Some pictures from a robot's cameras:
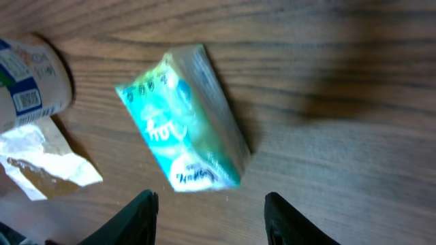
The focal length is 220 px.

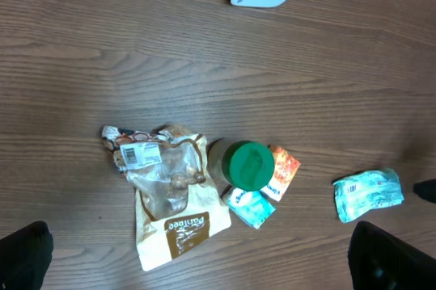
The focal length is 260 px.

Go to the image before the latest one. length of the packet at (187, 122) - 7 cm
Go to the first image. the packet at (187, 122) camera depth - 10 cm
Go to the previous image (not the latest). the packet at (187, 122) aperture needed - 5 cm
